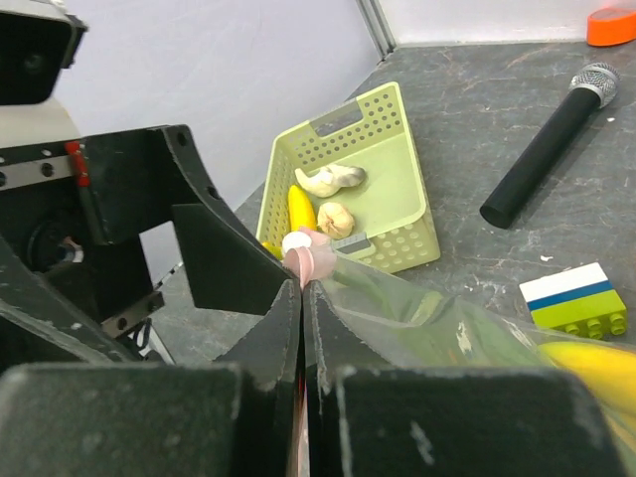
Report the point-to-point distance between the spot at pixel <59, 223> and the spot at pixel <597, 278>. Measure in millimetres. Digits only. Answer: 383
From where the camera stands, is the spot at pixel <598, 325> or the spot at pixel <59, 223> closer? Answer: spot at pixel <59, 223>
If you stretched a string from the spot at pixel <145, 194> straight to the spot at pixel <518, 287>, how long would it be, in millimetres? Digits only. Answer: 352
Tell me the distance from the viewpoint to the spot at pixel <518, 287>. Measure in millimetres. Digits only. Answer: 416
How far do you reckon the spot at pixel <369, 353> is from the spot at pixel <598, 325>, in millimetres? Digits only. Answer: 330
Between the spot at pixel <369, 353> and the spot at pixel <145, 194>, which is nearer the lens? Answer: spot at pixel <369, 353>
How far away does the spot at pixel <108, 155> sit from the point where this was shot, in millimetres? Digits only. Answer: 193
What depth does the camera see the spot at pixel <597, 278> at, in millimetres? Digits only. Answer: 353
